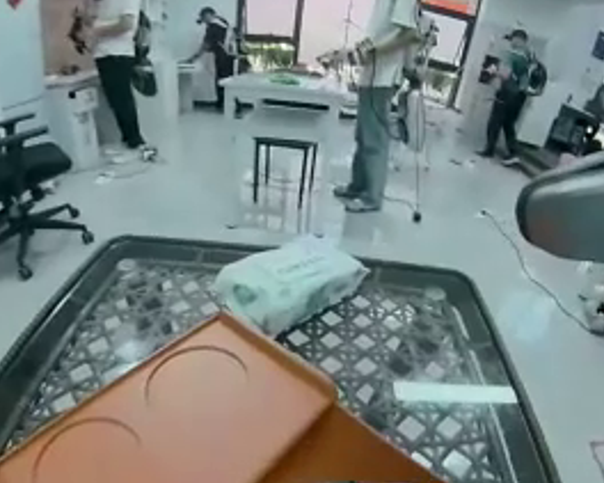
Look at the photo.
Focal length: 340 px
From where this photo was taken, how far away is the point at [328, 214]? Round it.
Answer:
2.2 m.
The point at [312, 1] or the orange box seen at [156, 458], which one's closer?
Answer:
The orange box seen at [156, 458].
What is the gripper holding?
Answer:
Nothing that can be clearly seen.
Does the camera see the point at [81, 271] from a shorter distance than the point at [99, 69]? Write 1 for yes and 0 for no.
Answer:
1
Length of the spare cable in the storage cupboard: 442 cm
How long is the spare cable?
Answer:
442 cm
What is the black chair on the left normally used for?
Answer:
It is used for sitting, usually at a desk.
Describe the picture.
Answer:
A black lattice crate holding a soft white packet and an orange-brown box-like object sits in a bright room where several people are standing.
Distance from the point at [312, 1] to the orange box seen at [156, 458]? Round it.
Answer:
5.3 m.
